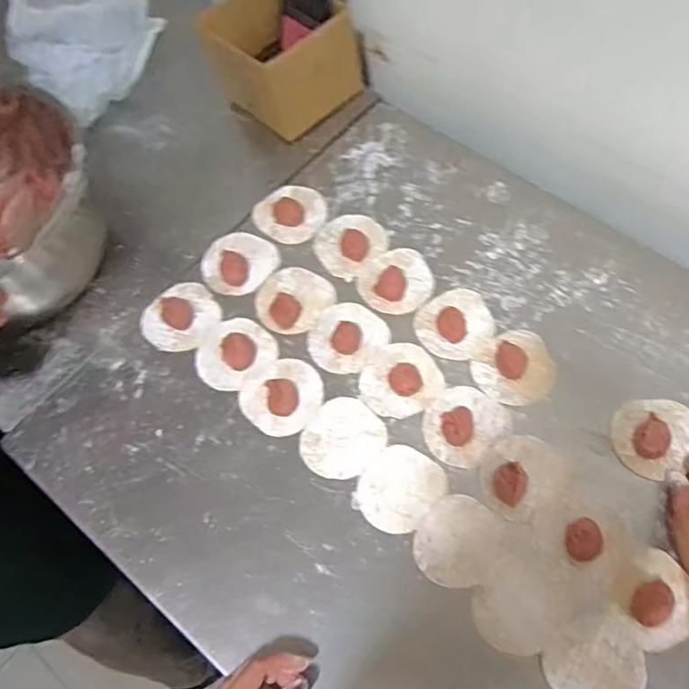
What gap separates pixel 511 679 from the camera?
1.416 ft

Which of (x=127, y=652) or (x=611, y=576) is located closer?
(x=611, y=576)

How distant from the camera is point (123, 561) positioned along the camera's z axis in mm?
555

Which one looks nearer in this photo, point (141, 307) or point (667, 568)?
point (667, 568)

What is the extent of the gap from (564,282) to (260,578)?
1.434 feet

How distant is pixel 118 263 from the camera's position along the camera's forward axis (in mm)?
720

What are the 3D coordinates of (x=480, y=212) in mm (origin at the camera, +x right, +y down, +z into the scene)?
(162, -149, 676)

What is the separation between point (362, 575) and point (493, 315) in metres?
0.300

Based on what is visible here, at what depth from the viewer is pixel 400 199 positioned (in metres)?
0.712

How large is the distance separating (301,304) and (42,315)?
0.947ft

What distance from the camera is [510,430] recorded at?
54.4 cm

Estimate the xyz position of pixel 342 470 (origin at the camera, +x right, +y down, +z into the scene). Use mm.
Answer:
(0, 125, 558)

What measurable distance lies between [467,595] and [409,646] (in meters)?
0.067

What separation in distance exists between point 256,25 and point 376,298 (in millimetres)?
391

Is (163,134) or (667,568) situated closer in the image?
(667,568)

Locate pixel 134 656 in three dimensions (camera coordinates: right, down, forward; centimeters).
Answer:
(-32.4, 49.0, 89.1)

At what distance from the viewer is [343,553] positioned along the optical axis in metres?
0.518

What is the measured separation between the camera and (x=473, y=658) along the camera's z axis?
44.8 centimetres

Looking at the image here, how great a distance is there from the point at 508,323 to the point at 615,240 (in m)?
0.163

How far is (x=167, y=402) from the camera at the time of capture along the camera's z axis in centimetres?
62.9

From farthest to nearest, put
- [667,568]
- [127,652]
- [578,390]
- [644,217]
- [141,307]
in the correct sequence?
1. [127,652]
2. [644,217]
3. [141,307]
4. [578,390]
5. [667,568]

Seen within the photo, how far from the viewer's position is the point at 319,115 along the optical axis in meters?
0.790

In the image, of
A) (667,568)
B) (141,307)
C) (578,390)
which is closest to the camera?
(667,568)
